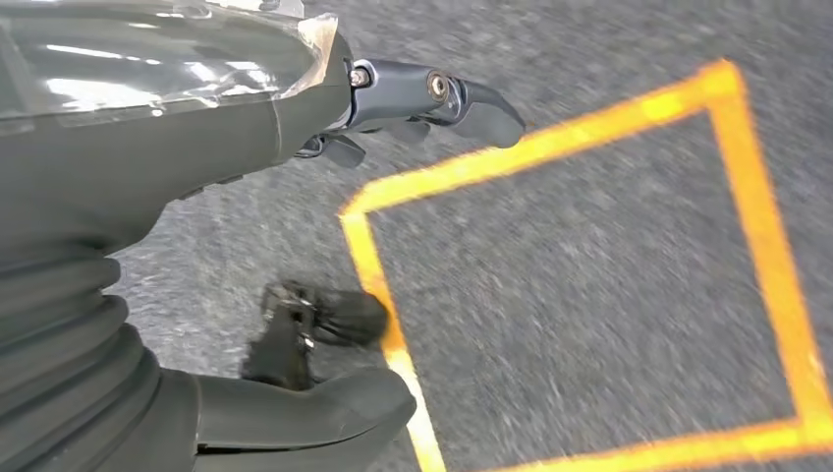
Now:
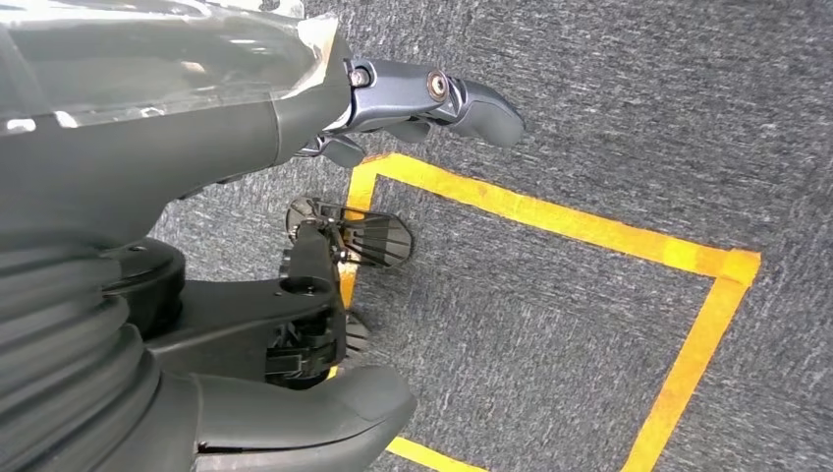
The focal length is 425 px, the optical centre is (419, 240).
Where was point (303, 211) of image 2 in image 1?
[279, 295]
